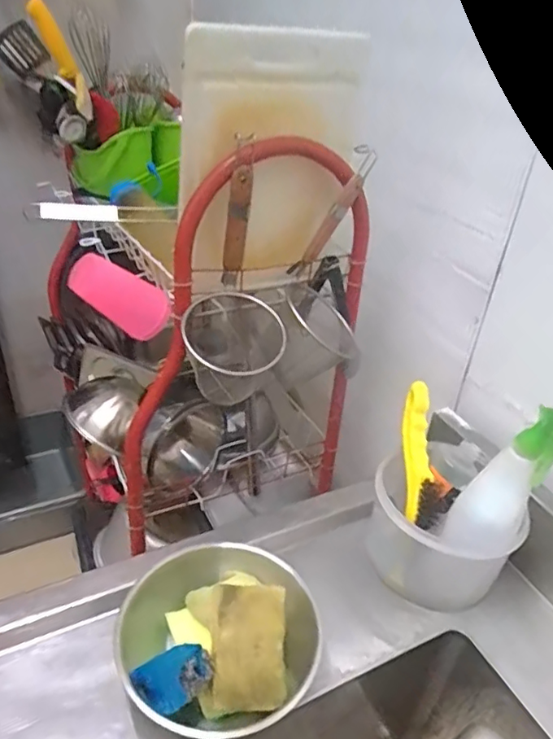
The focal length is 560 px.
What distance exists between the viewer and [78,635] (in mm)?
612

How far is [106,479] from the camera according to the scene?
1.374m

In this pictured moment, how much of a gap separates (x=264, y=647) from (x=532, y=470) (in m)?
0.329

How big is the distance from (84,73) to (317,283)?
0.474 meters

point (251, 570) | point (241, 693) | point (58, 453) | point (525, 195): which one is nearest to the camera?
point (241, 693)

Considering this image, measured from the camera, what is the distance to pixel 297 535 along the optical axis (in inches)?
29.35

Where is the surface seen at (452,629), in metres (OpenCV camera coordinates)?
(0.207, 0.306, 0.659)

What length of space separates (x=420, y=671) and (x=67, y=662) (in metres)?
0.398

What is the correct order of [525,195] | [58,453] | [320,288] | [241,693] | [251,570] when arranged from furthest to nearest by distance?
[58,453] > [320,288] > [525,195] > [251,570] > [241,693]

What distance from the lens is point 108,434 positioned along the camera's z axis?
1038 millimetres

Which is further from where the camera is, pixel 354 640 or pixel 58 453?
pixel 58 453

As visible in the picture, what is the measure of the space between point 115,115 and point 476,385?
0.805 metres

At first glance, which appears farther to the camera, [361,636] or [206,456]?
[206,456]

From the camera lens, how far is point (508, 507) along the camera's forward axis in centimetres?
61.6

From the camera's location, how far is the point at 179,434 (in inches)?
40.65

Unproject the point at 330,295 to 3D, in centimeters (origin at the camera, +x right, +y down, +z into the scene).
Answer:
(8.6, -11.7, 89.1)

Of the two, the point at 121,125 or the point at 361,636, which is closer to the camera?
the point at 361,636

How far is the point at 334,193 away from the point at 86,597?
588mm

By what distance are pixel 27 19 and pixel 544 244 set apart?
75.8 centimetres

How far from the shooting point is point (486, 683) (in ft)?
2.045

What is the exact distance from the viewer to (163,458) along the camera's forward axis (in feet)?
3.355

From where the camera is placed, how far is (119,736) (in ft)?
1.739

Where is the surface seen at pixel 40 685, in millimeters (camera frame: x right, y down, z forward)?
(-239, 319, 566)
